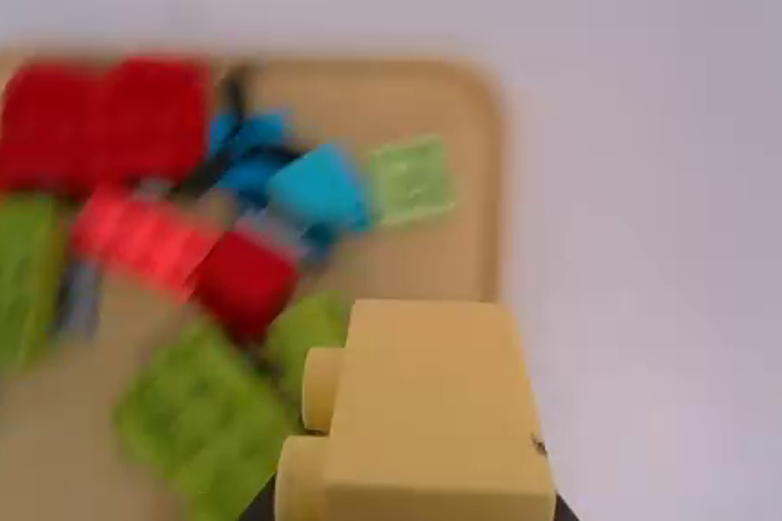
If you stood in front of the camera facing into its lens, which hand would be on the side of the red block seen at (x=82, y=130): left or right?
Options: left | right
Answer: right
Rotating the image by a half turn, which half holds the red block seen at (x=82, y=130), left or right?
Options: right | left
Answer: right
